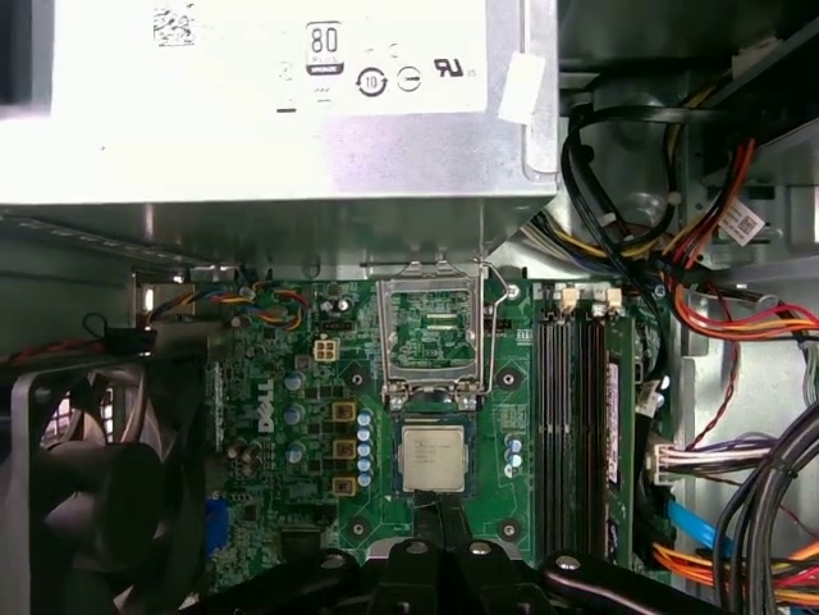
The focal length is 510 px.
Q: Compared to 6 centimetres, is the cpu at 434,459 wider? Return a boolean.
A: False
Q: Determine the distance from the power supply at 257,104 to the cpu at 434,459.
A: Estimated: 186 millimetres.
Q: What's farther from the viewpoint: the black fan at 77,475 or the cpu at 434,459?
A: The cpu, by depth.
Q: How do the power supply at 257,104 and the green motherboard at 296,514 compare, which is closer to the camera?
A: The power supply is closer.
